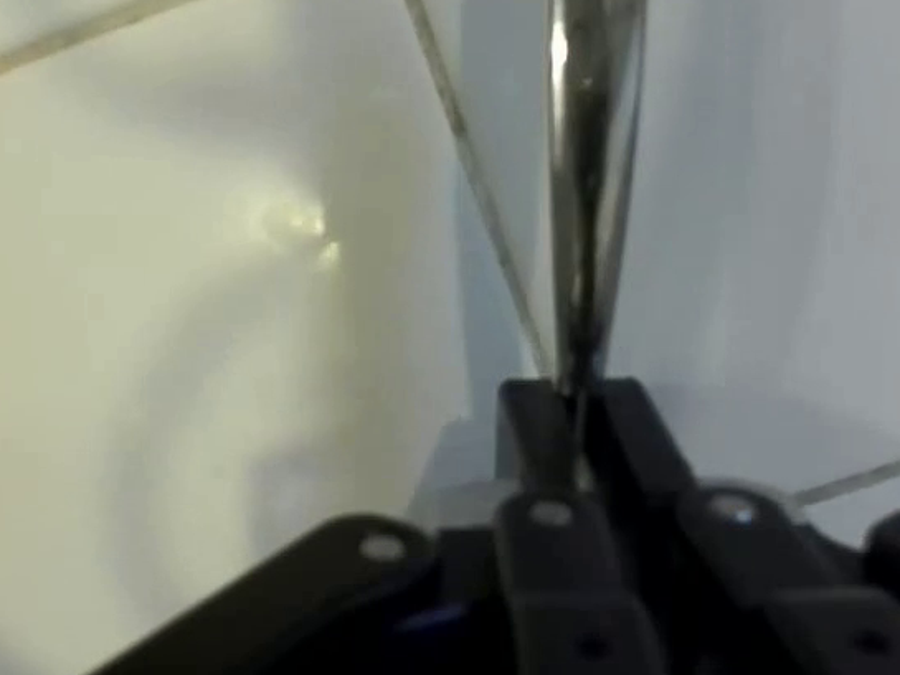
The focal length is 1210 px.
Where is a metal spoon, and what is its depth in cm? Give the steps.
Pixel: (601, 43)
Edge pixels: (549, 51), (643, 56)
Apparent span = sqrt((643 - 549)^2 + (56 - 51)^2) = 94 px
Physical span: about 1.2 cm
Depth = focal length * physical span / apparent span = 1210 * 1.2 / 94 = 15.4 cm
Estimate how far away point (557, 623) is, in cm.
10.1
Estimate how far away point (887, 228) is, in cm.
18.3
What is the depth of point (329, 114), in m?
0.19
